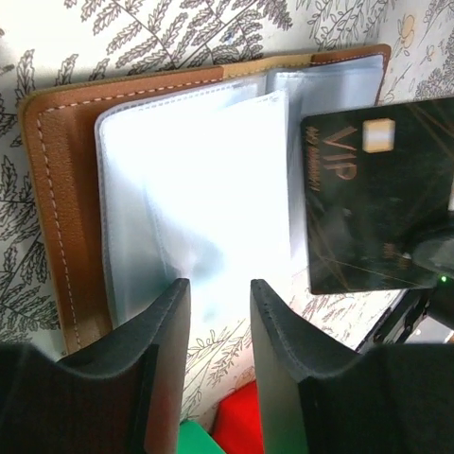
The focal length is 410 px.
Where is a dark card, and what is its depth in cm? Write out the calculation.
Location: (382, 150)
Edge pixels: (306, 200), (450, 191)
Span in pixels = √((450 − 306)² + (200 − 191)²) = 144 px
Real span ≈ 5.3 cm
Depth = focal length × real span ÷ span in pixels = 410 × 5.3 ÷ 144 = 15.1 cm
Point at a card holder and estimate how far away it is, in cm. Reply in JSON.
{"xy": [61, 109], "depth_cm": 9.0}
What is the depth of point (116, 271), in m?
0.121
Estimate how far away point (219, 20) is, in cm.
11.6
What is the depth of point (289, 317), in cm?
10.1
